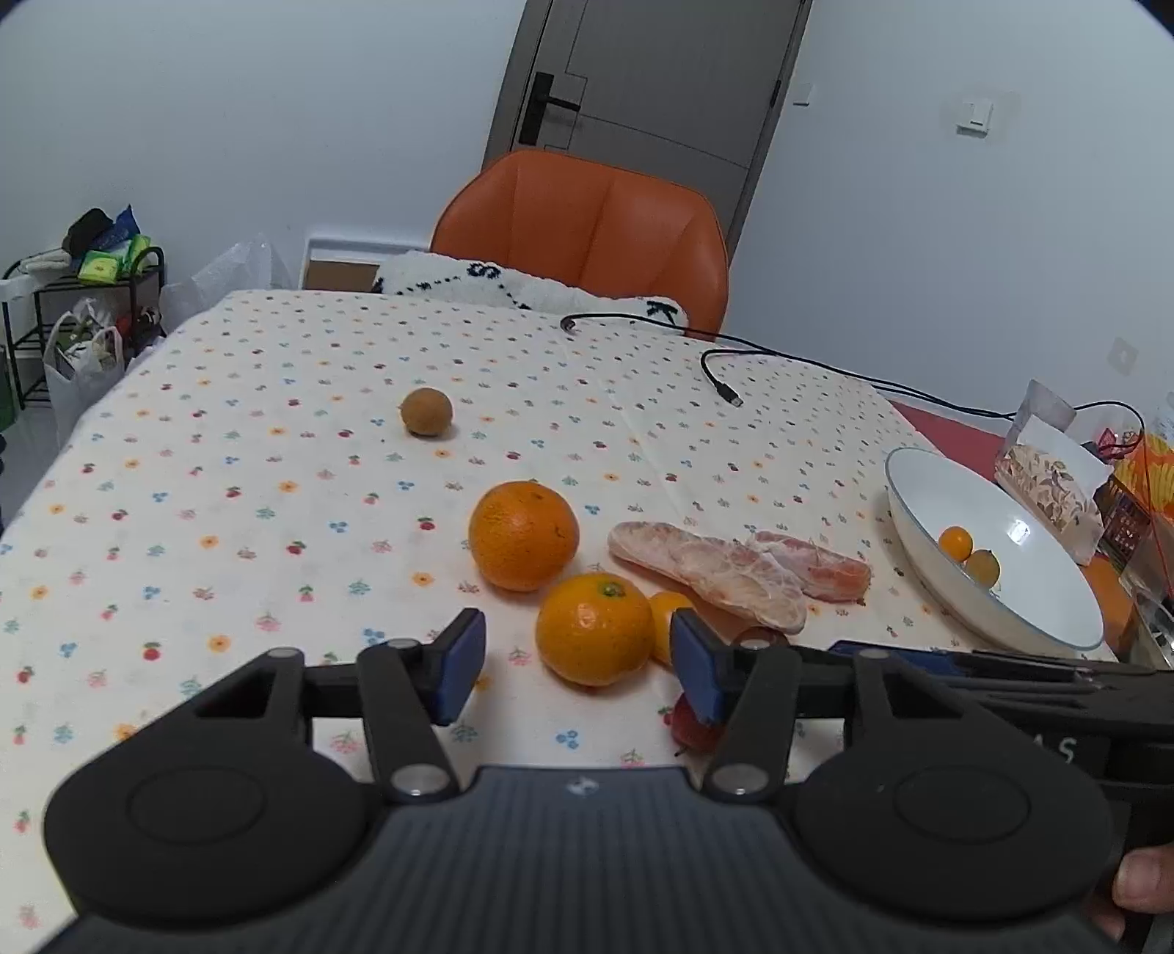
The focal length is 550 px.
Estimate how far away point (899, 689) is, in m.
0.083
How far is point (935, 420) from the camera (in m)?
0.615
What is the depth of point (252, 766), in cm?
5.4
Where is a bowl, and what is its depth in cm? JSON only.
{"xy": [1041, 607], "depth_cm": 28.3}
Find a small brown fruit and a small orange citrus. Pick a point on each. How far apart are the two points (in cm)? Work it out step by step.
Small brown fruit: pixel (425, 412), depth ≈ 27.0 cm
Small orange citrus: pixel (593, 630), depth ≈ 16.5 cm
Gap in the image plane ≈ 11.8 cm
Depth gap = 27.0 − 16.5 = 10.5 cm
Total distance = √(gap in the image plane² + depth gap²) = √(11.8² + 10.5²) = 15.8 cm
